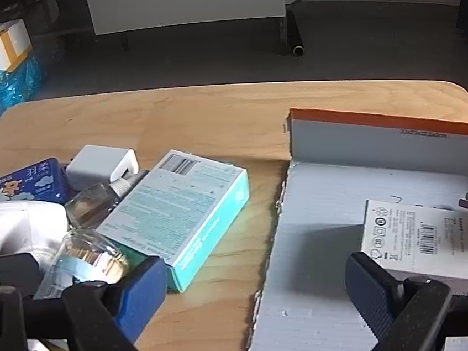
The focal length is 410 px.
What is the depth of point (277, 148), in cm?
34.5
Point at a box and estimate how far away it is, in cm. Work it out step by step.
Pixel: (183, 205)
Endpoints: (140, 182), (220, 238)
Span in the image = √((220 - 140)² + (238 - 182)²) = 98 px
Actual span ≈ 6.8 cm
Depth = focal length · actual span / span in the image = 410 · 6.8 / 98 = 28.4 cm
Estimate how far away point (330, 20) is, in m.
1.446
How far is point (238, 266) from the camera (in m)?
0.257
